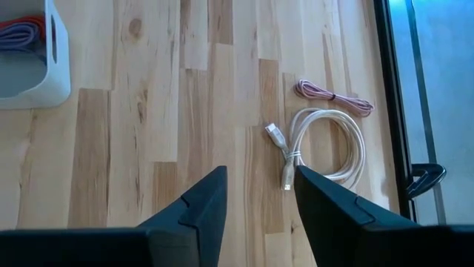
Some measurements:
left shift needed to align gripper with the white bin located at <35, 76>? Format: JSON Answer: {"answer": true}
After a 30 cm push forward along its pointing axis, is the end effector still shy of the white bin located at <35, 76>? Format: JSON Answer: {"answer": false}
